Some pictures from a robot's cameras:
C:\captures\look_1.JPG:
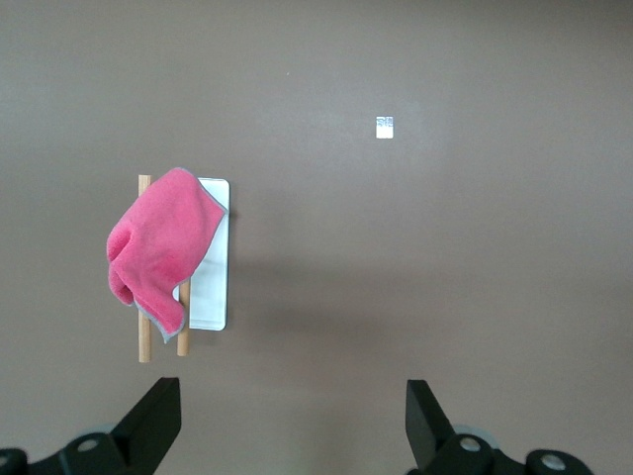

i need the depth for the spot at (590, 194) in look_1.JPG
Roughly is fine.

About 56 cm.

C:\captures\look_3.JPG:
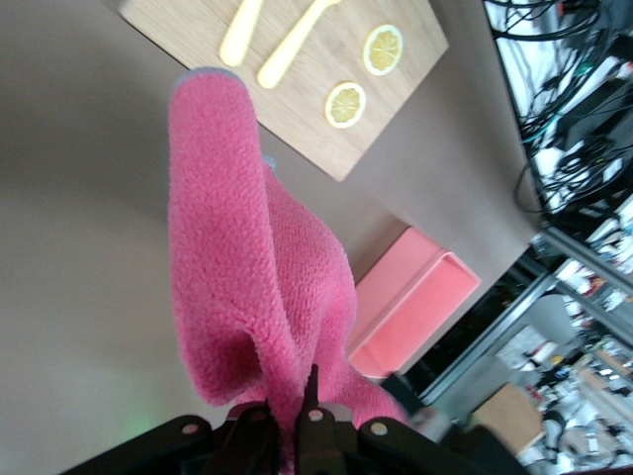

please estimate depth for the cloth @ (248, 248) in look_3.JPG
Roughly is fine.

About 12 cm.

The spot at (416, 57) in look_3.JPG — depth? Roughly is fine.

About 51 cm.

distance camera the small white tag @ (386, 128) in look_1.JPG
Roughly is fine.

About 56 cm.

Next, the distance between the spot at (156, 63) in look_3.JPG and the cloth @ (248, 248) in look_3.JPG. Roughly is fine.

About 32 cm.

